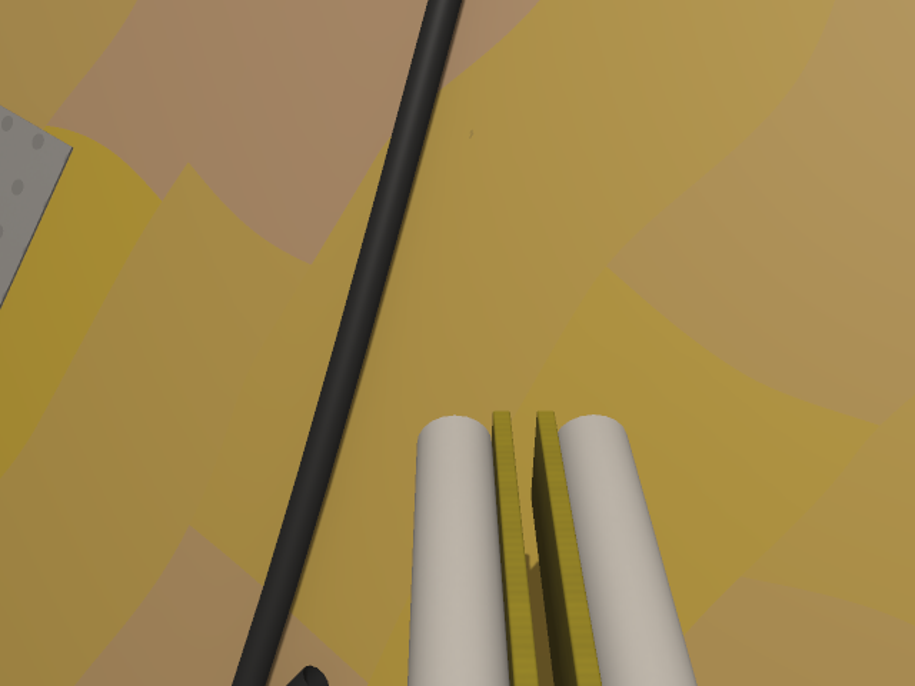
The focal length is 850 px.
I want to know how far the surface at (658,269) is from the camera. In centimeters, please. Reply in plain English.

That's 14.8 centimetres.

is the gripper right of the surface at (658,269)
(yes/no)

No.

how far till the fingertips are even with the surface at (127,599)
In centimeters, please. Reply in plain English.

Roughly 3.7 centimetres.

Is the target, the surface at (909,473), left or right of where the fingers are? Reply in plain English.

Confirmed: right.

